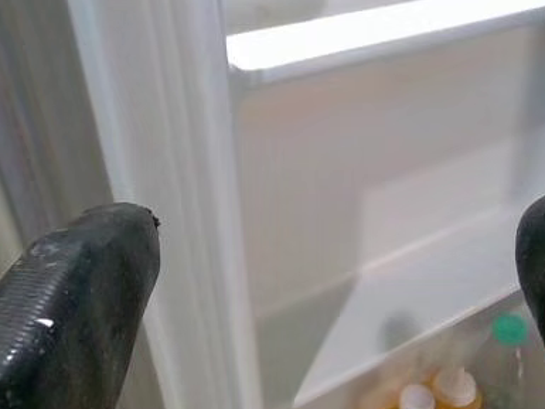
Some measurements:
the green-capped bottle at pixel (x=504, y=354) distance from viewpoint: 55 cm.
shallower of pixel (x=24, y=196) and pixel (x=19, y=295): Pixel (x=19, y=295).
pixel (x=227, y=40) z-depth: 21 cm.
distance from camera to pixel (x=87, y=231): 8 cm.
